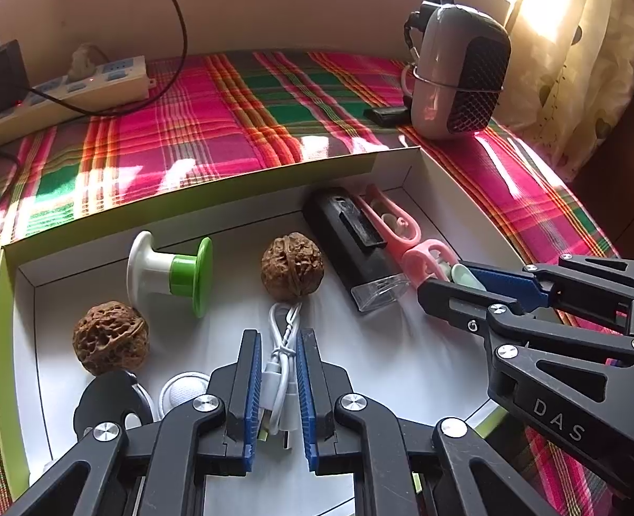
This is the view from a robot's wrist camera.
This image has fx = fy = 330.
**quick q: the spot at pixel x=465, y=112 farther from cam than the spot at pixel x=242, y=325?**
yep

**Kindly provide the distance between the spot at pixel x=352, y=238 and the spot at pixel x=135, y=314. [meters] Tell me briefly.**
My estimate is 0.101 m.

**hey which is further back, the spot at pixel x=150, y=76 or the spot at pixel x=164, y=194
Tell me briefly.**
The spot at pixel x=150, y=76 is farther.

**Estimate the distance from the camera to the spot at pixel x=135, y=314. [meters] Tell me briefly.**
Its depth is about 0.109 m.

